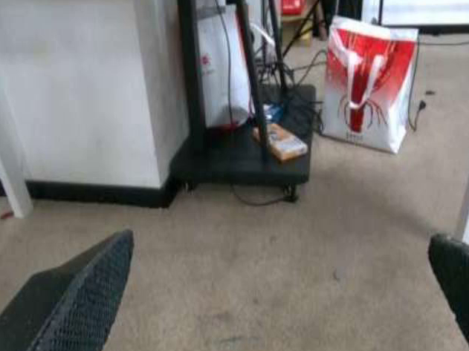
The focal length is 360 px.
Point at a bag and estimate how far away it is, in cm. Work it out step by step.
Location: (370, 56)
Endpoints: (325, 80), (409, 90)
Size in pixels = √((409 - 325)² + (90 - 80)²) = 85 px
Physical size ≈ 27.4 cm
Distance = focal length × physical size / size in pixels = 360 × 27.4 / 85 = 116.0 cm
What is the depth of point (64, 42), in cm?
89.4
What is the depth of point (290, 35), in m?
2.332
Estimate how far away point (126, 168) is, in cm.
101.7
